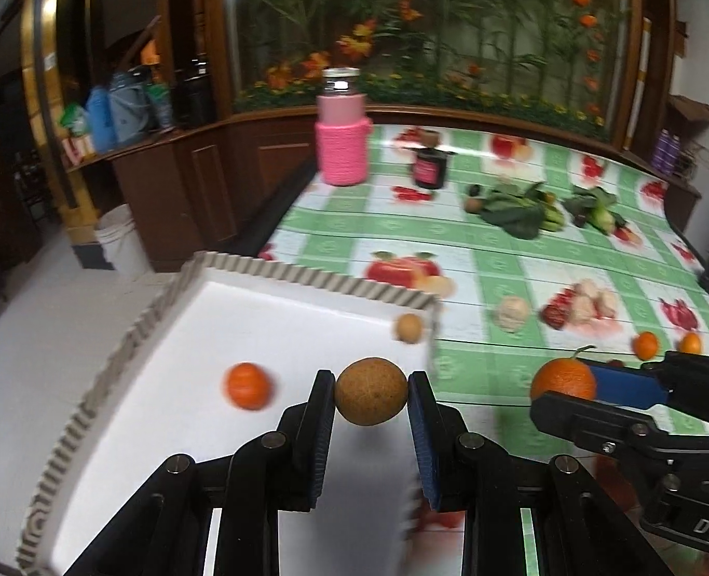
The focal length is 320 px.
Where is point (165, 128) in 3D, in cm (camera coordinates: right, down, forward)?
(-88.8, -75.1, 117.0)

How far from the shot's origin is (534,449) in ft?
0.585

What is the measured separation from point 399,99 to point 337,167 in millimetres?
930

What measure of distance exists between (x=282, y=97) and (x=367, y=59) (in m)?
0.384

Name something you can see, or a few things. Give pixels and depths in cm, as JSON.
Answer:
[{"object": "pink-sleeved jar", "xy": [341, 133], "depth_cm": 42.7}, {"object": "dark jar", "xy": [430, 166], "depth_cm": 45.8}, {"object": "small tan fruit", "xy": [408, 327], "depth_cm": 24.5}, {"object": "white tray", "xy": [291, 283], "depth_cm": 27.6}, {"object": "round brown fruit", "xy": [370, 391], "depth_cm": 10.4}, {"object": "green fruit-print table", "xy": [452, 236], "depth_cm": 37.7}]

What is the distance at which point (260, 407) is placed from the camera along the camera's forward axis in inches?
8.08

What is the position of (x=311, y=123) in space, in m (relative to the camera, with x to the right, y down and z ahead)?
(-0.181, -0.676, 1.187)

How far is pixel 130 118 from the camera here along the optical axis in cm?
100.0

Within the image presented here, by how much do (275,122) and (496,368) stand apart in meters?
1.296

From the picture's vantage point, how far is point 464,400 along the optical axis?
215 millimetres

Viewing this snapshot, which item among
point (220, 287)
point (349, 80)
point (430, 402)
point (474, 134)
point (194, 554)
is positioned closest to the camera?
point (194, 554)

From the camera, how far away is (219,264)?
11.15 inches

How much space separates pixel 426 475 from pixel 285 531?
128 mm

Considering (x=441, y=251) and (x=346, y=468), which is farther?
(x=441, y=251)

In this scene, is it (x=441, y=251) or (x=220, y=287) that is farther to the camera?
(x=441, y=251)

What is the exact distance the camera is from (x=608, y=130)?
3.323 feet

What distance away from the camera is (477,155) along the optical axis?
1.835ft

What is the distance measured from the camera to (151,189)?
48.45 inches
